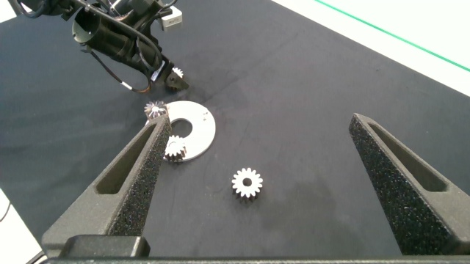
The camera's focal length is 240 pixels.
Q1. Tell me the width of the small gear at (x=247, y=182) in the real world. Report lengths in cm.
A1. 4.5 centimeters

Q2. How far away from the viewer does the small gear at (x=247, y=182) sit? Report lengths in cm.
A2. 41.2 centimeters

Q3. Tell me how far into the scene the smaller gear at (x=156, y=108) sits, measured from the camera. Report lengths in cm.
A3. 47.3 centimeters

